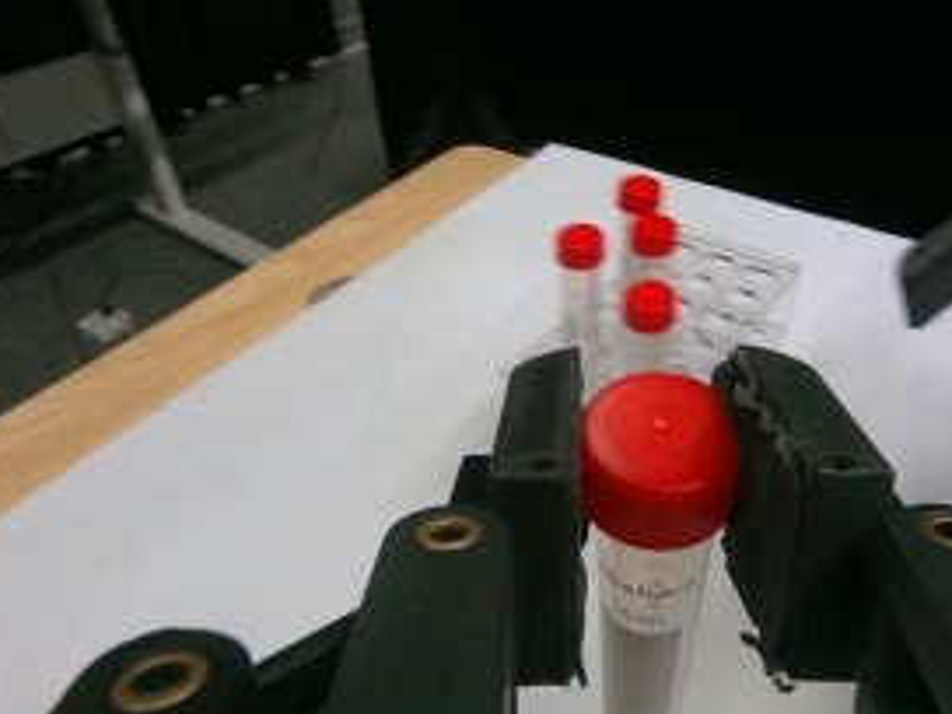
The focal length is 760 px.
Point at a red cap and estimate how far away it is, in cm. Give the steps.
Location: (659, 467)
Endpoints: (659, 372), (659, 547)
Apparent size = 547 − 372 = 175 px
True size ≈ 2.1 cm
Distance = focal length × true size / apparent size = 760 × 2.1 / 175 = 9.1 cm
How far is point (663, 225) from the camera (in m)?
0.322
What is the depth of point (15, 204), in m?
1.825
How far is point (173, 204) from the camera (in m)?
1.692
